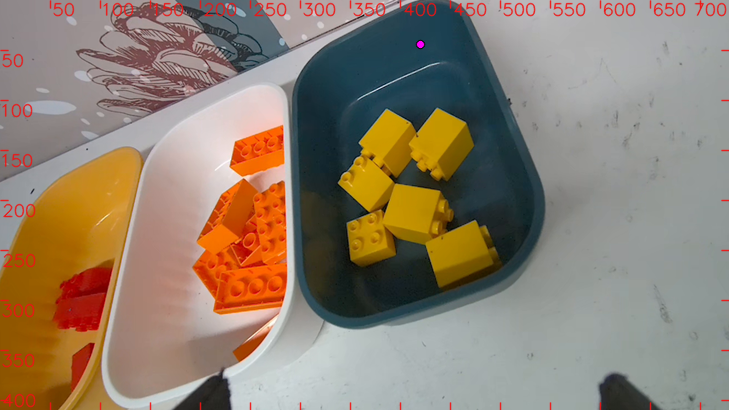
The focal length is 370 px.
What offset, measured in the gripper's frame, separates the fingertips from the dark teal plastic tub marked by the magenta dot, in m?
0.009 m right / 0.037 m up / 0.306 m forward
